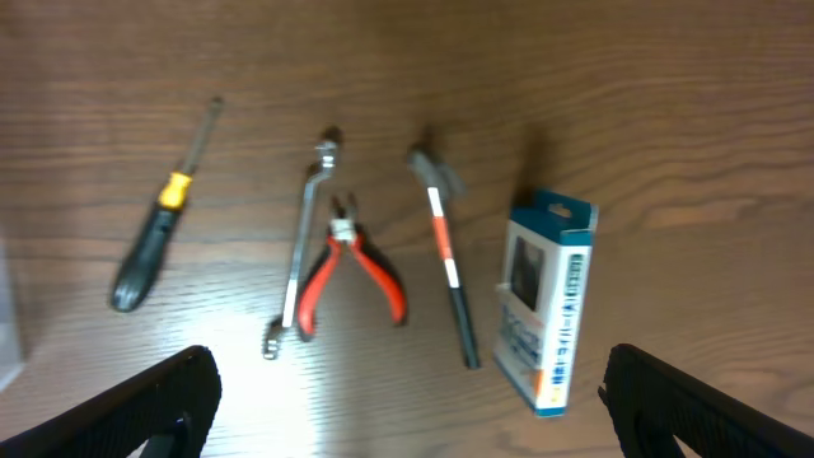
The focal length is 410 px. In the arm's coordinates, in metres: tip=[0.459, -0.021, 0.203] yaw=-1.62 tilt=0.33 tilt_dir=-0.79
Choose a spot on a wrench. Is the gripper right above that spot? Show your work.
Wrench: at (328, 146)
Going straight down, the gripper lands at: (339, 224)
Offset right in the image ≈ -0.007 m
Offset up in the image ≈ 0.053 m
Image right, in the arm's axes = (cos(yaw), sin(yaw)) = (cos(-1.62), sin(-1.62)) = (-0.049, -0.999)
Image up, in the arm's axes = (-sin(yaw), cos(yaw)) = (0.999, -0.049)
Move = offset right × image right + offset up × image up = -0.007 × (-0.049, -0.999) + 0.053 × (0.999, -0.049) = (0.053, 0.004) m
Target = tip + move = (0.459, -0.021) + (0.053, 0.004) = (0.512, -0.017) m
Distance to move = √(0.053² + 0.004²) = 0.053 m
Lined up (within 0.02 m)? 0.053 ≥ 0.02, so no
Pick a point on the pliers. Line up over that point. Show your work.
Pliers: at (346, 233)
Going straight down, the gripper lands at: (339, 224)
Offset right in the image ≈ 0.004 m
Offset up in the image ≈ -0.007 m
Image right, in the arm's axes = (cos(yaw), sin(yaw)) = (cos(-1.62), sin(-1.62)) = (-0.049, -0.999)
Image up, in the arm's axes = (-sin(yaw), cos(yaw)) = (0.999, -0.049)
Move = offset right × image right + offset up × image up = 0.004 × (-0.049, -0.999) + (-0.007) × (0.999, -0.049) = (-0.007, -0.004) m
Target = tip + move = (0.459, -0.021) + (-0.007, -0.004) = (0.452, -0.025) m
Distance to move = √((-0.007)² + (-0.004)²) = 0.008 m
Lined up to begin with (within 0.02 m)? 0.008 < 0.02, so yes
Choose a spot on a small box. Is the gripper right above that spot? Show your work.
Small box: at (550, 237)
Going straight down, the gripper lands at: (339, 224)
Offset right in the image ≈ 0.128 m
Offset up in the image ≈ -0.003 m
Image right, in the arm's axes = (cos(yaw), sin(yaw)) = (cos(-1.62), sin(-1.62)) = (-0.049, -0.999)
Image up, in the arm's axes = (-sin(yaw), cos(yaw)) = (0.999, -0.049)
Move = offset right × image right + offset up × image up = 0.128 × (-0.049, -0.999) + (-0.003) × (0.999, -0.049) = (-0.009, -0.128) m
Target = tip + move = (0.459, -0.021) + (-0.009, -0.128) = (0.450, -0.149) m
Distance to move = √((-0.009)² + (-0.128)²) = 0.128 m
Lined up (within 0.02 m)? 0.128 ≥ 0.02, so no
